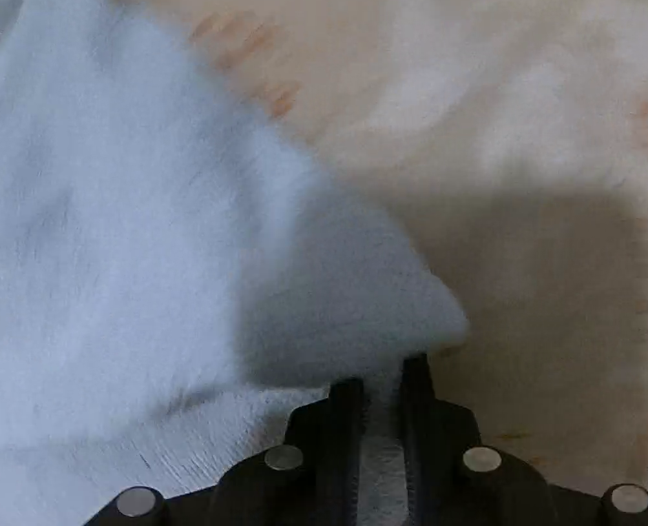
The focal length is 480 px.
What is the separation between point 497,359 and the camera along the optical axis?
109 millimetres

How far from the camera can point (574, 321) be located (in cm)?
10.4

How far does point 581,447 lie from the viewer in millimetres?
97

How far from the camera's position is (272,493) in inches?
2.52

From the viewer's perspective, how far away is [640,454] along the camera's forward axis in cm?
9.2

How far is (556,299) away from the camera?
10.7 cm

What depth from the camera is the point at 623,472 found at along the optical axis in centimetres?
9.3

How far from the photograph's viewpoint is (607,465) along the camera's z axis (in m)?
0.094

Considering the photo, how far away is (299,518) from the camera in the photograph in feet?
0.207
